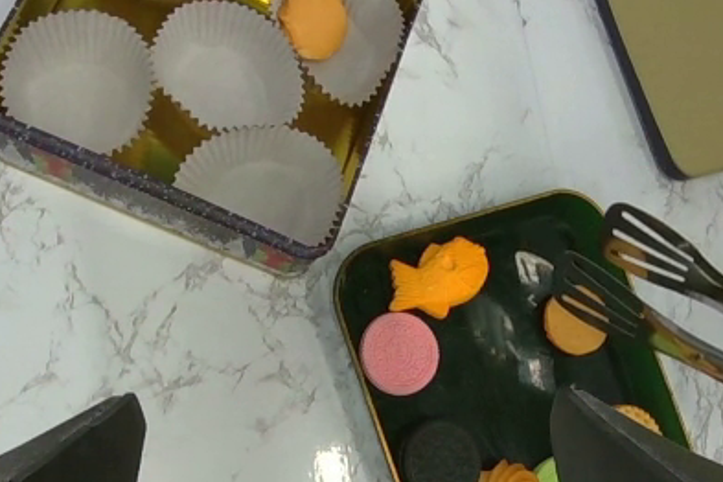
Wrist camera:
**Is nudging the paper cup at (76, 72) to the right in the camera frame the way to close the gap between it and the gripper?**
Yes

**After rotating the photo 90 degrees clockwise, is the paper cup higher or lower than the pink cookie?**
Higher

